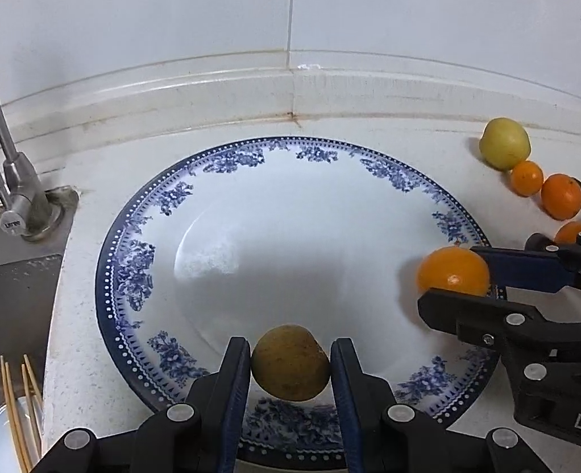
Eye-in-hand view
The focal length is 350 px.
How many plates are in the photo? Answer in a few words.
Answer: Just one plate
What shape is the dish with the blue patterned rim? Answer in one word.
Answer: Round
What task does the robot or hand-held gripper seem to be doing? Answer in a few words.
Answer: Putting fruit on a plate
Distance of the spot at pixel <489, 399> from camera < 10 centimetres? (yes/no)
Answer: No
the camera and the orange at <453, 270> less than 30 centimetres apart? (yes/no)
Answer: Yes
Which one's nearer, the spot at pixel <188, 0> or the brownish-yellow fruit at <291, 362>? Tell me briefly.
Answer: The brownish-yellow fruit at <291, 362> is the nearer one.
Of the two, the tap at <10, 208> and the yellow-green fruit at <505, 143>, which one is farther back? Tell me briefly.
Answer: The yellow-green fruit is farther.
